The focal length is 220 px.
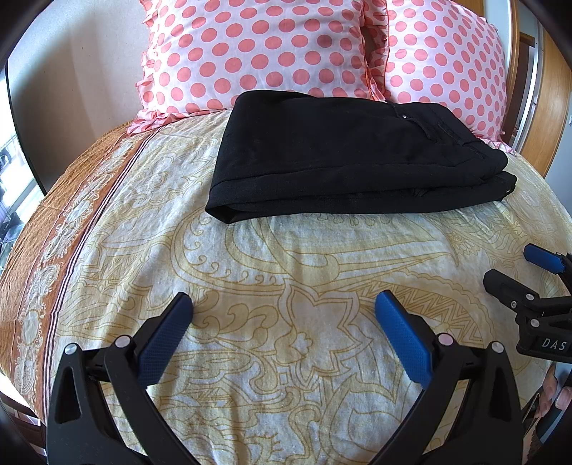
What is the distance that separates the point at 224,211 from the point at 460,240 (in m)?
0.189

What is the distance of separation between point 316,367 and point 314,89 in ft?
1.252

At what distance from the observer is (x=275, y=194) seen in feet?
0.467

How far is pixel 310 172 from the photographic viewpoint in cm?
14.8

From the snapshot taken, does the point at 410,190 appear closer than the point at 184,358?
No

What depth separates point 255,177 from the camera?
15.0 centimetres

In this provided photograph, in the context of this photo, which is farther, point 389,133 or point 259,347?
point 389,133

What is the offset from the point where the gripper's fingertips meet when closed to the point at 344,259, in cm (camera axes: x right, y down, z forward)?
(3.7, -1.9, 0.2)

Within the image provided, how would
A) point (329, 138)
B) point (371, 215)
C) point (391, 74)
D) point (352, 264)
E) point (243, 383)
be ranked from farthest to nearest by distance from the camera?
point (391, 74)
point (329, 138)
point (371, 215)
point (352, 264)
point (243, 383)

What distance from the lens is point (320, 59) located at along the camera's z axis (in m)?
0.282

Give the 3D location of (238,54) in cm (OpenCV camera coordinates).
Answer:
(-7.8, -29.5, 26.8)

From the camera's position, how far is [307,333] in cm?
10.3

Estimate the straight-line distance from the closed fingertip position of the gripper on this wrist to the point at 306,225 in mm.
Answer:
48

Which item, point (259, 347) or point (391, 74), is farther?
point (391, 74)

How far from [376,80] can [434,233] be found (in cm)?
39.3

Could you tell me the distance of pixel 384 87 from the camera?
348 mm

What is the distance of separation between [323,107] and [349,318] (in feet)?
0.779

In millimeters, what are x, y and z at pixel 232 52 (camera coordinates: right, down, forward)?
(-87, -300, 264)

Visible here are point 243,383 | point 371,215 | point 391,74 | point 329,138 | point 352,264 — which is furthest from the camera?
point 391,74

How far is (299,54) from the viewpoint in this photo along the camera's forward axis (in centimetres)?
27.5

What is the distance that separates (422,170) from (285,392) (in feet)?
0.591

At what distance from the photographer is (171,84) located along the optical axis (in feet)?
0.936

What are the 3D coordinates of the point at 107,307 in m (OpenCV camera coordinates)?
(-0.119, 0.049, 0.105)

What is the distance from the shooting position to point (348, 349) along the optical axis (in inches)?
3.81

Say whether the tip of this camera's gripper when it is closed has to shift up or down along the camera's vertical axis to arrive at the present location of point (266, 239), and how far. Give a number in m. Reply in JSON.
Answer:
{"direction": "up", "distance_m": 0.031}

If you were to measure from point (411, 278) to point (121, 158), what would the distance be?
0.382 m

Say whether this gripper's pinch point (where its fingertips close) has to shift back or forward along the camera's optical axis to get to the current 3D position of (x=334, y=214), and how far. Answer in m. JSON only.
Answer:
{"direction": "forward", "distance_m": 0.028}
